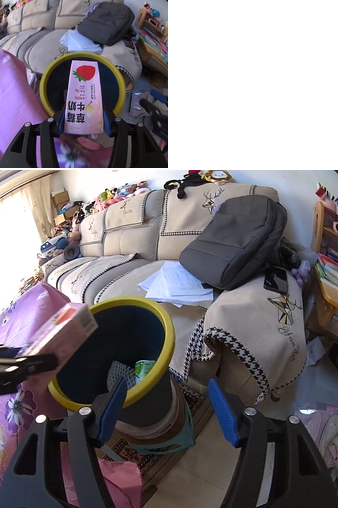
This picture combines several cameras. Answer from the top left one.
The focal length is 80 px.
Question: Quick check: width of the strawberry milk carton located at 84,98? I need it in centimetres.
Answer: 4.7 cm

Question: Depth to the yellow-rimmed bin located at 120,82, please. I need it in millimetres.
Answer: 213 mm

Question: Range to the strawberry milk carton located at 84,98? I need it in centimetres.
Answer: 10.4 cm

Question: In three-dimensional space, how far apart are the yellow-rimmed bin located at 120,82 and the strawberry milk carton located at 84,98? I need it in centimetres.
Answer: 15.5 cm

